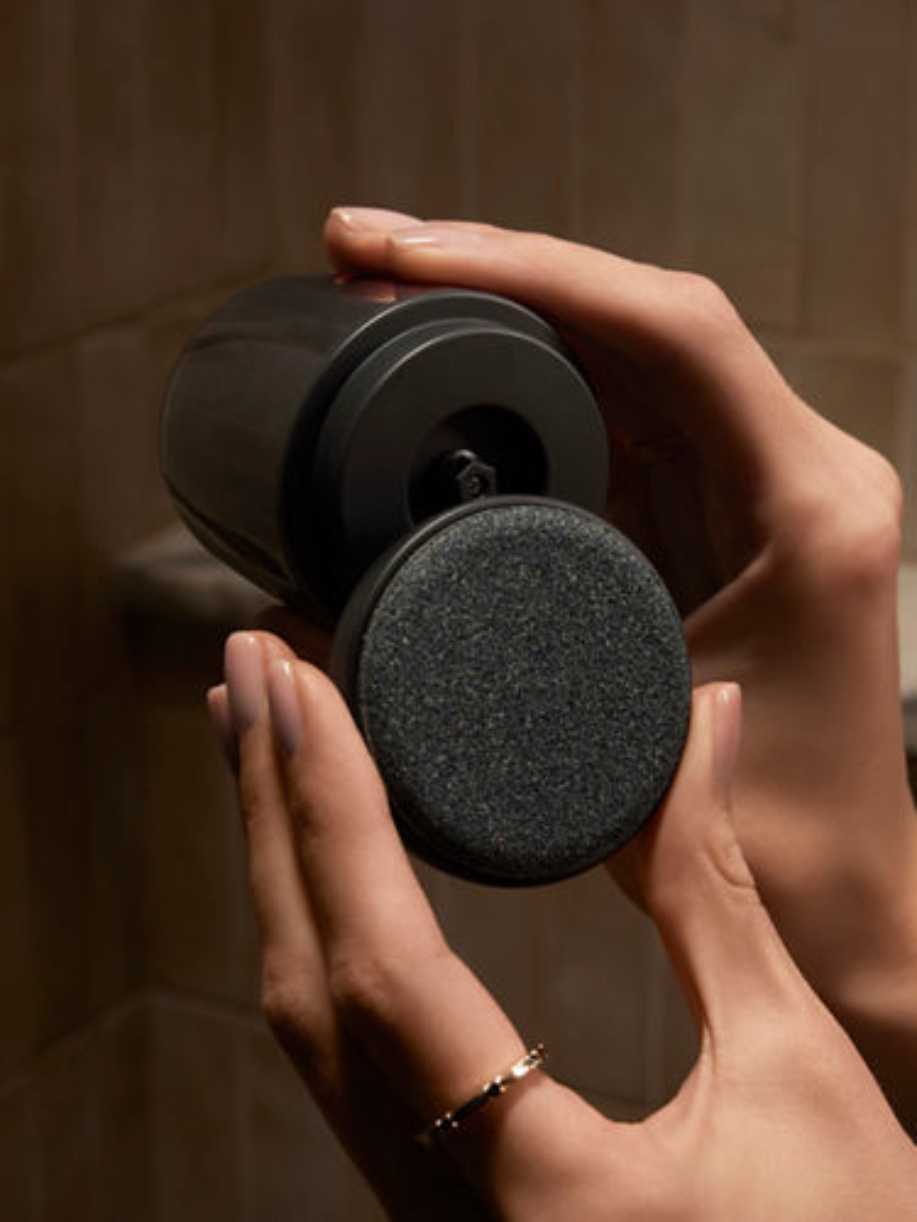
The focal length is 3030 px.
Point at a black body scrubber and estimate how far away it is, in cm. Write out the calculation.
Position in the image: (443, 556)
Endpoints: (272, 282), (619, 844)
Apparent span = √((619 − 272)² + (844 − 282)²) = 660 px
True span ≈ 8.7 cm
Distance = focal length × true span / apparent span = 3030 × 8.7 / 660 = 39.9 cm
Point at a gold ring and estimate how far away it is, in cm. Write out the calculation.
Position in the image: (485, 1096)
Endpoints: (419, 1142), (546, 1049)
Apparent span = √((546 − 419)² + (1142 − 1049)²) = 157 px
True span ≈ 2.0 cm
Distance = focal length × true span / apparent span = 3030 × 2.0 / 157 = 38.6 cm
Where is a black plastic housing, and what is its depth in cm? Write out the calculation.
Position in the image: (363, 424)
Endpoints: (162, 463), (583, 380)
Apparent span = √((583 − 162)² + (463 − 380)²) = 429 px
True span ≈ 5.9 cm
Distance = focal length × true span / apparent span = 3030 × 5.9 / 429 = 41.7 cm
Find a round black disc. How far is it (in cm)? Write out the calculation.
Position in the image: (517, 690)
Endpoints: (487, 504), (551, 881)
Apparent span = √((551 − 487)² + (881 − 504)²) = 382 px
True span ≈ 4.9 cm
Distance = focal length × true span / apparent span = 3030 × 4.9 / 382 = 38.9 cm
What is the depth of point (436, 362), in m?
0.404
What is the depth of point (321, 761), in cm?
38.3
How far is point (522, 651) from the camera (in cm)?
39.0
